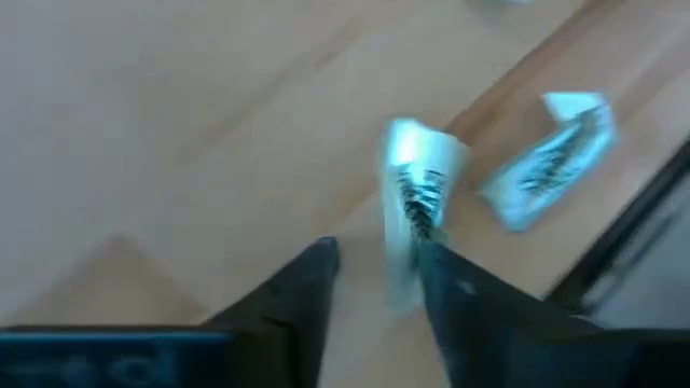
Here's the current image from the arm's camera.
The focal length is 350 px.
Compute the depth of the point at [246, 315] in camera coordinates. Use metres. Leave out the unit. 0.061
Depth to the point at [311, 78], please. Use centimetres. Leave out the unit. 8.9
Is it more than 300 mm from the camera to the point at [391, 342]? No
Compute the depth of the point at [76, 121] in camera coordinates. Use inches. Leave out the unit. 2.8
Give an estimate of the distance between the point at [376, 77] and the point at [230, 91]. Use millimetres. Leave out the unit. 39
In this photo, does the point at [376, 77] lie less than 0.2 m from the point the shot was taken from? Yes
